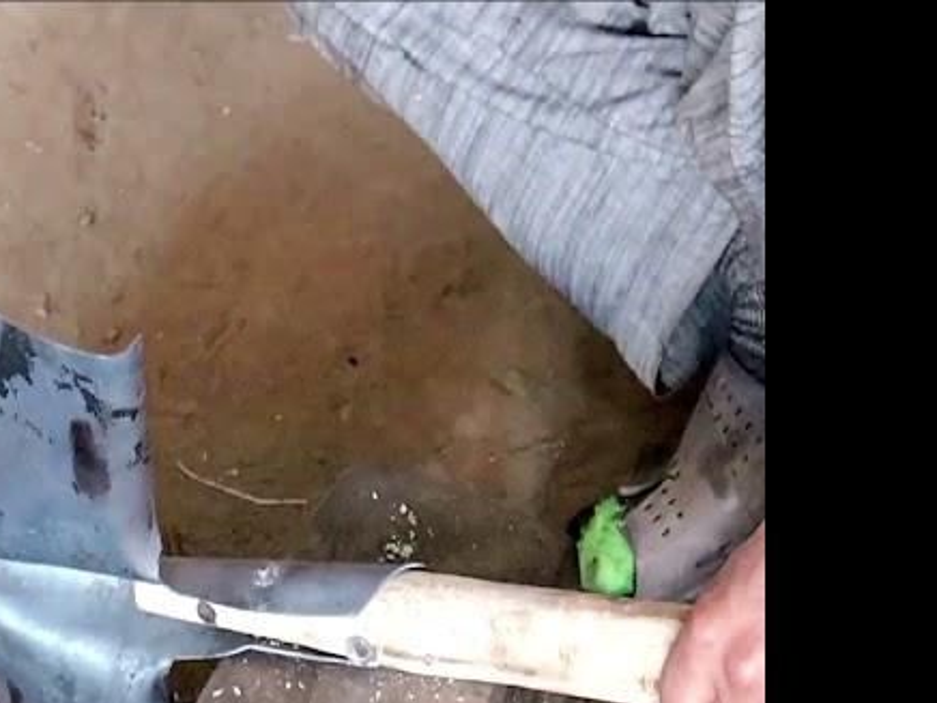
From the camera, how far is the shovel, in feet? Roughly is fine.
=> 5 feet
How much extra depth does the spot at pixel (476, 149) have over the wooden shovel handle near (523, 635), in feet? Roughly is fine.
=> 1 foot
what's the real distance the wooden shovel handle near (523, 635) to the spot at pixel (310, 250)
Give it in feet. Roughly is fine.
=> 2 feet
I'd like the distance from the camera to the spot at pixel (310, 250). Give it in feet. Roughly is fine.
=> 6 feet
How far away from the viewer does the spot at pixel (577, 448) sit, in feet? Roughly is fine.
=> 6 feet
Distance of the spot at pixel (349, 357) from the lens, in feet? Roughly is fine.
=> 6 feet
